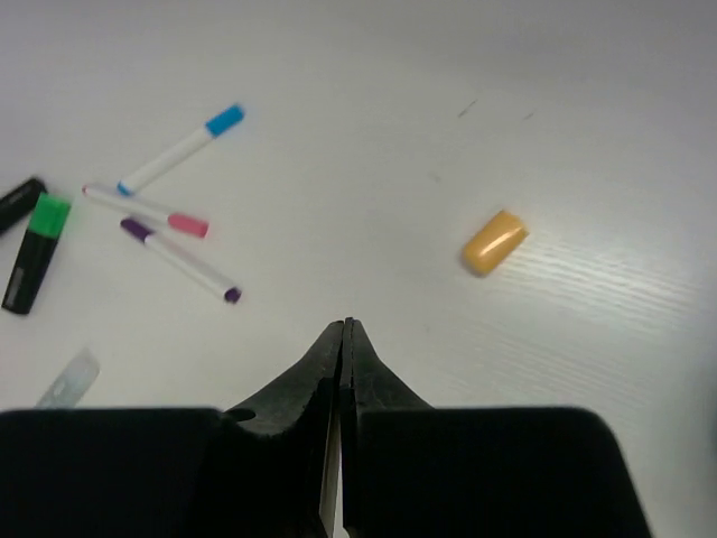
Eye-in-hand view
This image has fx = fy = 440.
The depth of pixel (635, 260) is 0.285 m.
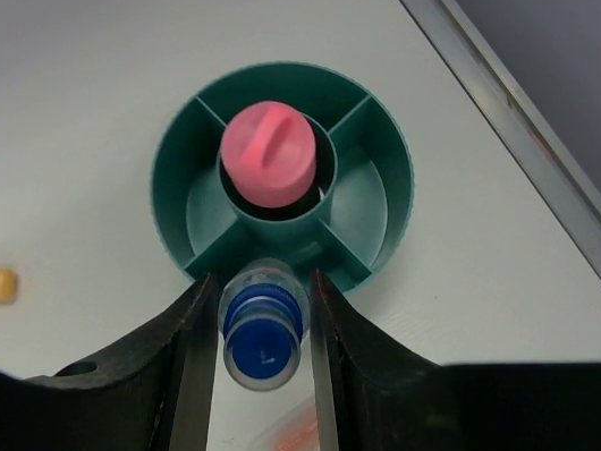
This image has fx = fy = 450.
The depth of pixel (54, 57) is 0.377 m.
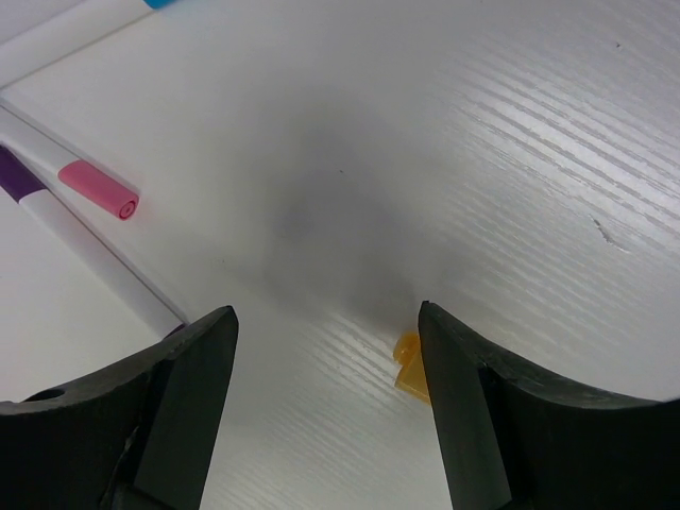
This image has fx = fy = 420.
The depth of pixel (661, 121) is 0.131 m.
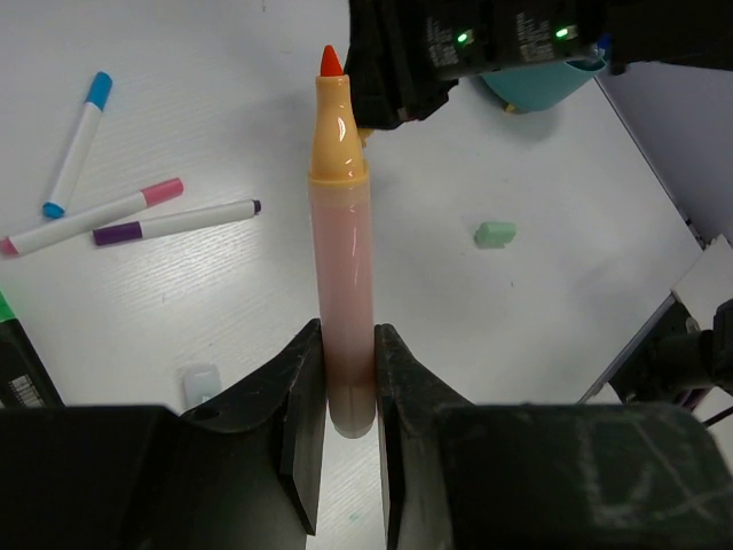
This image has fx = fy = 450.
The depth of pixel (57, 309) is 0.289 m.
